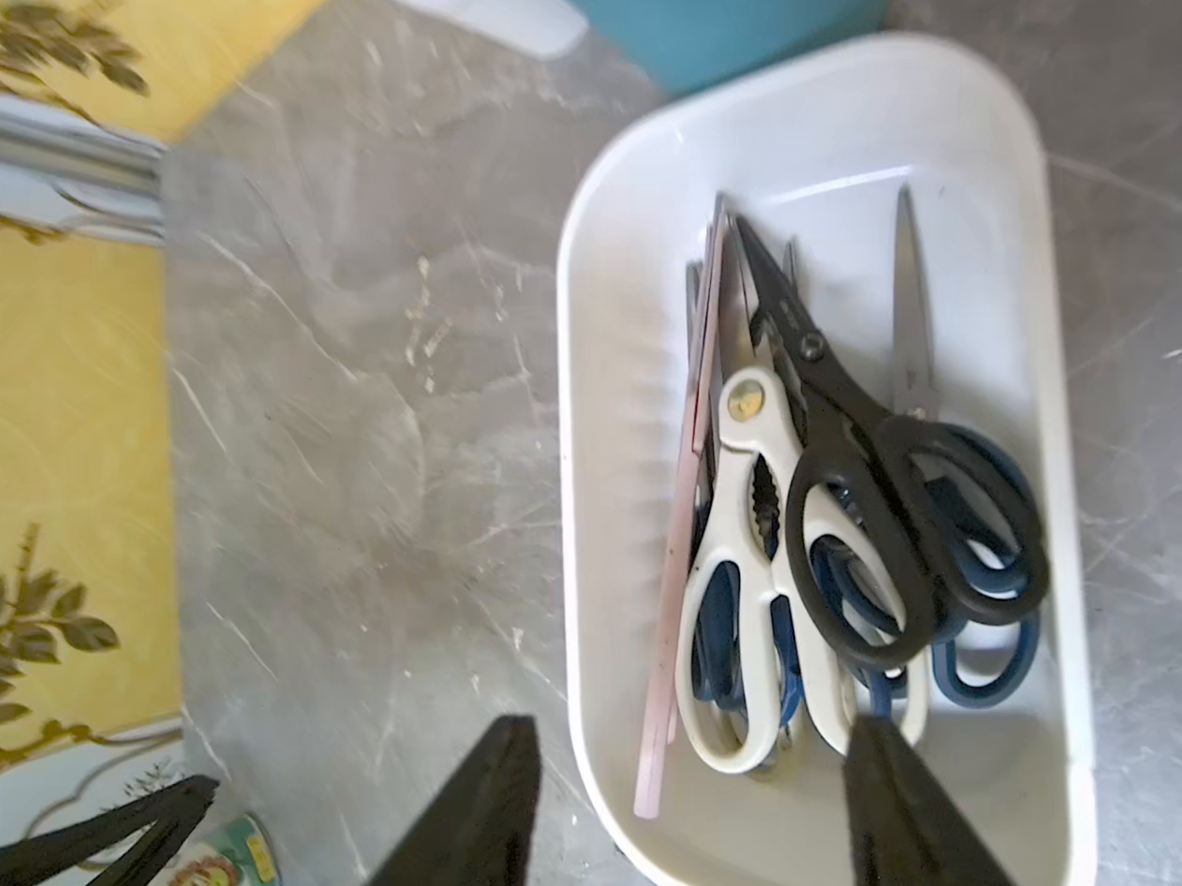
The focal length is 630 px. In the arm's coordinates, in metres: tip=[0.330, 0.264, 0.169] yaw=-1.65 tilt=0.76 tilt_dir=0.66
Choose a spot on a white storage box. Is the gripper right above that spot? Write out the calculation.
White storage box: at (881, 111)
Going straight down, the gripper lands at: (876, 597)
Offset right in the picture ~ 0.002 m
Offset up in the picture ~ 0.140 m
Picture right, in the arm's axes = (cos(yaw), sin(yaw)) = (cos(-1.65), sin(-1.65)) = (-0.079, -0.997)
Picture up, in the arm's axes = (-sin(yaw), cos(yaw)) = (0.997, -0.079)
Move = offset right * picture right + offset up * picture up = 0.002 * (-0.079, -0.997) + 0.140 * (0.997, -0.079) = (0.139, -0.013) m
Goal = tip + move = (0.330, 0.264) + (0.139, -0.013) = (0.469, 0.251) m
Length of the move = sqrt(0.139**2 + (-0.013)**2) = 0.140 m
Lined up (within 0.02 m)? 0.140 >= 0.02, so no
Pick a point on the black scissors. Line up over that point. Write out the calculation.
Black scissors: at (869, 447)
Going straight down, the gripper lands at: (876, 597)
Offset right in the picture ~ -0.004 m
Offset up in the picture ~ 0.042 m
Picture right, in the arm's axes = (cos(yaw), sin(yaw)) = (cos(-1.65), sin(-1.65)) = (-0.079, -0.997)
Picture up, in the arm's axes = (-sin(yaw), cos(yaw)) = (0.997, -0.079)
Move = offset right * picture right + offset up * picture up = -0.004 * (-0.079, -0.997) + 0.042 * (0.997, -0.079) = (0.042, 0.001) m
Goal = tip + move = (0.330, 0.264) + (0.042, 0.001) = (0.372, 0.265) m
Length of the move = sqrt(0.042**2 + 0.001**2) = 0.042 m
Lined up to begin with (within 0.02 m)? 0.042 >= 0.02, so no
